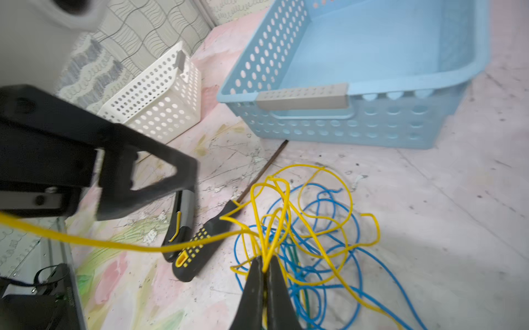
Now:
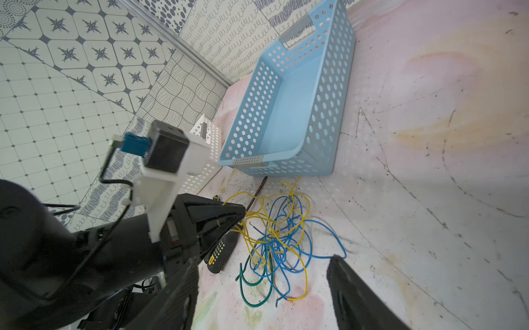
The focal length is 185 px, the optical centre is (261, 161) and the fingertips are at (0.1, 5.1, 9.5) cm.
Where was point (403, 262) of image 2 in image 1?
out of view
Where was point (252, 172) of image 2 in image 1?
[273, 127]
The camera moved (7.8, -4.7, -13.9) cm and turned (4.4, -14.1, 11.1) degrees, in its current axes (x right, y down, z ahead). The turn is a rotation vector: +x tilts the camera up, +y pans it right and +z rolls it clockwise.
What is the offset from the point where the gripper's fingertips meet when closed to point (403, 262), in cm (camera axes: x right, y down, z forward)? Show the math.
In image 1: out of view, so can't triangulate
Depth ≈ 16.8 cm
Right of the camera ≈ 12.8 cm
Down from the camera ≈ 8.6 cm
From the fingertips = (right, down, depth) - fingertips = (12.8, 8.6, 16.8) - (0.1, 5.1, 9.5) = (12.7, 3.5, 7.3) cm
Between the fingers? no
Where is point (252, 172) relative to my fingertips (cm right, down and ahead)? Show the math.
In image 1: (273, 127)
Lens distortion: small
Without the rotation = (273, 127) rotated by (-4.4, 14.1, -11.1) degrees = (314, 134)
Disparity in x = 314 - 252 = 62 px
Pixels from centre = 314 - 261 = 53 px
Depth = (focal length * move right - pixels from centre * move ahead) / disparity = (185 * 7.8 - 53 * (-13.9)) / 62 = (1443 - (-736.7)) / 62 = 2179.7 / 62 = 35.2 cm
Right of the camera ≈ -1.7 cm
Down from the camera ≈ 1.9 cm
From the fingertips = (right, down, depth) - fingertips = (-1.7, 1.9, 35.2) - (0.1, 5.1, 9.5) = (-1.8, -3.2, 25.7) cm
Between the fingers? no
